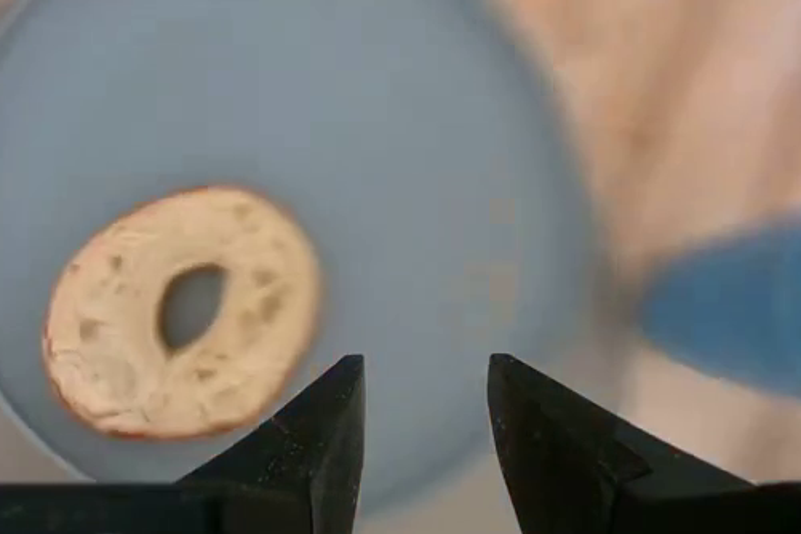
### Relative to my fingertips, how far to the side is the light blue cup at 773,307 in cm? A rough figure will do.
13 centimetres to the right, roughly.

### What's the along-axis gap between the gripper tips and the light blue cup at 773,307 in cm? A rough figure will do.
Approximately 7 centimetres.

